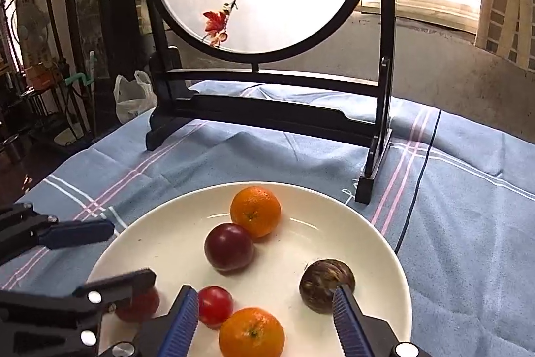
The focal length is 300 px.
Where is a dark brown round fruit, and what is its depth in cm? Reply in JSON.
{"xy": [323, 276], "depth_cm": 21.7}
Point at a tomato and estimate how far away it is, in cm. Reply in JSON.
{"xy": [216, 301], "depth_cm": 20.9}
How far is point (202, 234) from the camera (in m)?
0.29
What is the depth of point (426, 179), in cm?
33.9
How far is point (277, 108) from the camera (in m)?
0.39
